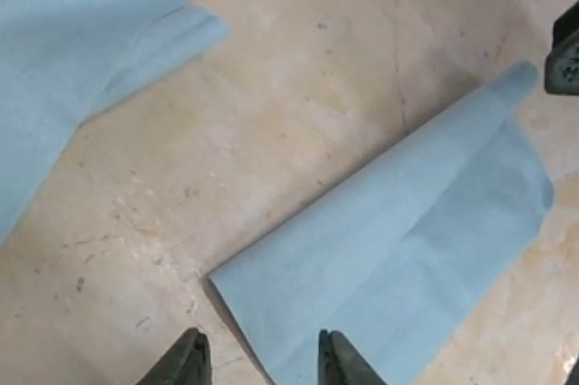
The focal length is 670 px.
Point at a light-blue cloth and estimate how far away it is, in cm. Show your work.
Location: (398, 252)
Opposite edges: (364, 168), (466, 314)
Span in pixels = √((466 - 364)² + (314 - 168)²) = 178 px
Actual span ≈ 6.2 cm
Depth = focal length × actual span / span in pixels = 670 × 6.2 / 178 = 23.3 cm
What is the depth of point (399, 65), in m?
0.23
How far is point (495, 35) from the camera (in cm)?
25.8
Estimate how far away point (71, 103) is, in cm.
17.1
